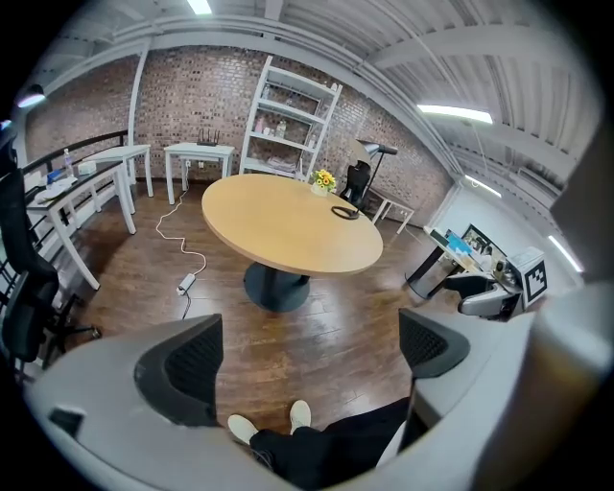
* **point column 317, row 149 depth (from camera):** 193 cm
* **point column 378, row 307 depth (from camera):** 155 cm
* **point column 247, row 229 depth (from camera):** 53 cm
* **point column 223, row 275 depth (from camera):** 119 cm
